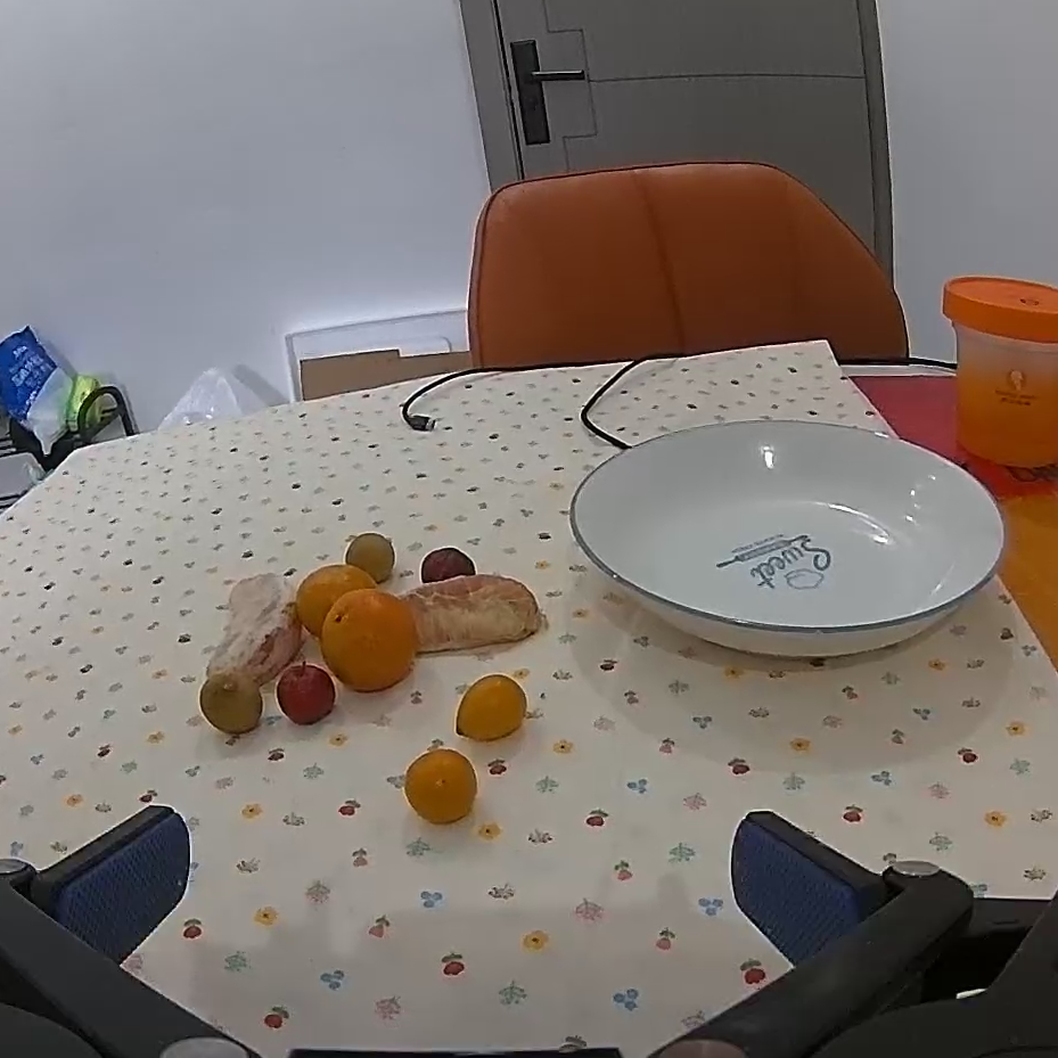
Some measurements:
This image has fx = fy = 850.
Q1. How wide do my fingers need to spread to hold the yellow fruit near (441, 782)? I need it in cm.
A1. 2.4 cm.

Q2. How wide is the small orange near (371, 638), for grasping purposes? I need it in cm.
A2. 3.9 cm.

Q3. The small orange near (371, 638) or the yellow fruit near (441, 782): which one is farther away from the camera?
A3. The small orange.

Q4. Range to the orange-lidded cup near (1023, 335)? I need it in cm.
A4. 39.3 cm.

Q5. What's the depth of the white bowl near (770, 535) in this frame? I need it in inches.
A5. 15.9 in.

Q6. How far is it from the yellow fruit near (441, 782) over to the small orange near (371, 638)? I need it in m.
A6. 0.082 m.

